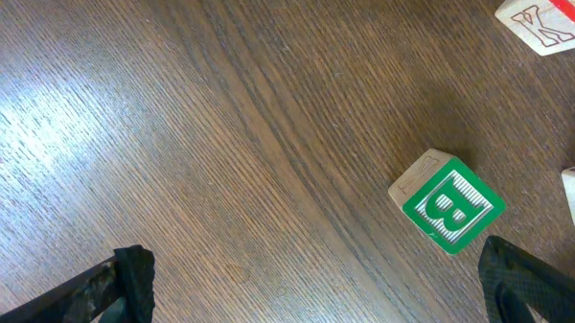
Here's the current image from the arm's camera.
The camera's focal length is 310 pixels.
Expressed in the hand's own frame, the displacement to the block at (x=557, y=11) is 11.8 centimetres to the right, 6.8 centimetres up and 8.9 centimetres forward.
In the gripper's forward direction, the gap from the tips to the cube at (x=442, y=195) measures 6.1 centimetres.
The horizontal offset in the image from the tool tip to the cube at (x=442, y=195) is 6.8 centimetres to the right.
